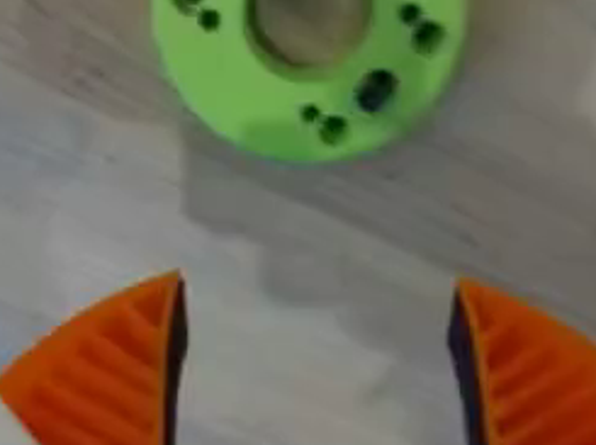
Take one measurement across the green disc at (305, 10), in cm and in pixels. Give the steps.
Physical size ≈ 8.8 cm
Endpoints: (154, 10), (465, 10)
Size in pixels = 465 - 154 = 311 px
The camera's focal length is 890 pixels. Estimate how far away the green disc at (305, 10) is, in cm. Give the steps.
Depth = focal length * physical size / size in pixels = 890 * 8.8 / 311 = 25.2 cm
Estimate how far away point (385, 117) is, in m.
0.27
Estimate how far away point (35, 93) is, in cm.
28.4
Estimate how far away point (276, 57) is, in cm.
27.5
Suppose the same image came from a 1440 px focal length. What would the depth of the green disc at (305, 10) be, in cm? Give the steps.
Depth = focal length * physical size / size in pixels = 1440 * 8.8 / 311 = 40.7 cm
